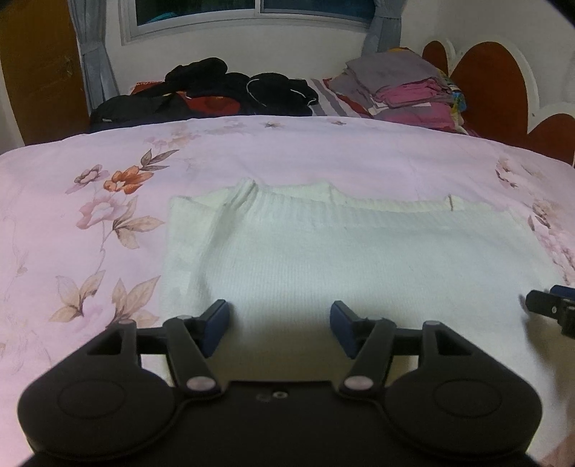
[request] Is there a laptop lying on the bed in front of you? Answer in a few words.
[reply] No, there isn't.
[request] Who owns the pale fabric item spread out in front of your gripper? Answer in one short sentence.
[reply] I can't tell who owns it from the photo.
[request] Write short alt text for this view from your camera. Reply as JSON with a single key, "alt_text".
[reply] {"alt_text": "A pale fabric item spread on a bed with a floral sheet, with black gripper parts in the foreground and piles of clothes and folded fabric behind."}
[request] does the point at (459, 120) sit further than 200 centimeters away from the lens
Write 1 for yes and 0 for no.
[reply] 0
